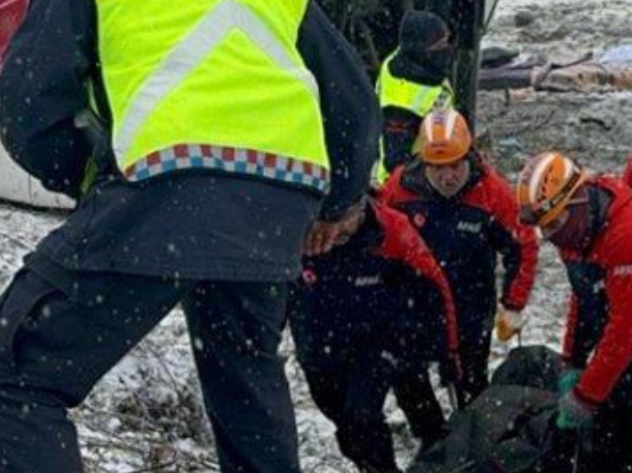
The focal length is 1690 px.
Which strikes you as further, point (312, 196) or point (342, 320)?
point (342, 320)

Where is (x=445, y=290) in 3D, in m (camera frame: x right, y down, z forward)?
(0.44, 0.19, 5.78)

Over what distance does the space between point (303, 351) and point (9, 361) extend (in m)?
2.52

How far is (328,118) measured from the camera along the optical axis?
3655mm

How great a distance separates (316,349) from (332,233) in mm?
1938

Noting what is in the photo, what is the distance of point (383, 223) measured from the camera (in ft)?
18.6

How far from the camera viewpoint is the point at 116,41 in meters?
3.30

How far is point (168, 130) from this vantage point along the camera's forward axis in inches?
127

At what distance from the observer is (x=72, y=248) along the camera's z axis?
10.7ft

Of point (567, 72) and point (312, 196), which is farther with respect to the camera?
point (567, 72)

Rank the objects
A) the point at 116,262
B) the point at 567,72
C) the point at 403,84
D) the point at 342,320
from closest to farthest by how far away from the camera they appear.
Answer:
1. the point at 116,262
2. the point at 342,320
3. the point at 403,84
4. the point at 567,72

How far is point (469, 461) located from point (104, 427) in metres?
1.19

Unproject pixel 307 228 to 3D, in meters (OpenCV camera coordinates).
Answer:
(-0.02, -0.02, 3.46)

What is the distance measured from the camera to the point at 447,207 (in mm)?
6072

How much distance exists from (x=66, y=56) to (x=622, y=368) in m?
2.50

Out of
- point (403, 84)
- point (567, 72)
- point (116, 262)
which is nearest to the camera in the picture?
point (116, 262)

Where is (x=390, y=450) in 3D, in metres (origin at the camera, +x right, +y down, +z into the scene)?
(0.26, 0.73, 5.79)

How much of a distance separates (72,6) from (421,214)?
9.61 feet

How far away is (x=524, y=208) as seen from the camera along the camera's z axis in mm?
5353

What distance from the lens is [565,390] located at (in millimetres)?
5559

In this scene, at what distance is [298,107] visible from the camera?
11.1 feet

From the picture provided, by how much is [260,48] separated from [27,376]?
2.54ft
